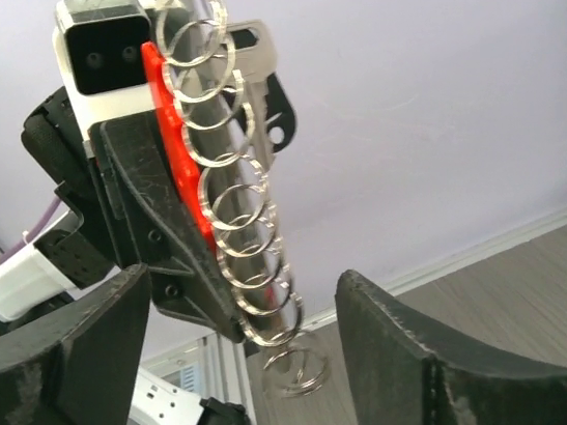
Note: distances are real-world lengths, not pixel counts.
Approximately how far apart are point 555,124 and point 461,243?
26.2 cm

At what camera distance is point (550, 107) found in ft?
2.641

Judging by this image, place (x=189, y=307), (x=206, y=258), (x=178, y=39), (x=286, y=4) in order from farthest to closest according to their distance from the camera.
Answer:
(x=286, y=4), (x=189, y=307), (x=206, y=258), (x=178, y=39)

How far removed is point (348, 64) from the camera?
2.302ft

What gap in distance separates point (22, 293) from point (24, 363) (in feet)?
1.367

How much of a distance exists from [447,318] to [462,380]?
727 mm

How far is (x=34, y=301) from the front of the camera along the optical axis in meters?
0.423

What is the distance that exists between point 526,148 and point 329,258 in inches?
15.84

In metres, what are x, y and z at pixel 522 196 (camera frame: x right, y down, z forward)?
(0.452, -0.030, 0.881)

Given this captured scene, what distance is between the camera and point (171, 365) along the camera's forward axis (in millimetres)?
857

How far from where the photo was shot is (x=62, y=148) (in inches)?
11.14

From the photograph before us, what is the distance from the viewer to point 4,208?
0.688 metres

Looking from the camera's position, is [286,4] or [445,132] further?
[445,132]

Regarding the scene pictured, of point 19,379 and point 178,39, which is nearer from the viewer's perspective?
point 19,379

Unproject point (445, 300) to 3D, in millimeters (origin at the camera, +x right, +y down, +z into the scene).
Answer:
(269, 147, 767)

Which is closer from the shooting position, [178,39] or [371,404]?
[371,404]

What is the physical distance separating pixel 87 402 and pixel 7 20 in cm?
66.2

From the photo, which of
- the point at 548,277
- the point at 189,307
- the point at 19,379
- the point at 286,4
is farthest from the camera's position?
the point at 548,277

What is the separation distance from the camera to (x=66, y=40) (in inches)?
7.94

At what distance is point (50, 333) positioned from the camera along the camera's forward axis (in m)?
0.086

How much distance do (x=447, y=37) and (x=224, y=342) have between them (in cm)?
65.4

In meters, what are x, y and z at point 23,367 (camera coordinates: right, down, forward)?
(-0.040, 0.024, 0.066)

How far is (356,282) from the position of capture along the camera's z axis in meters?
0.128
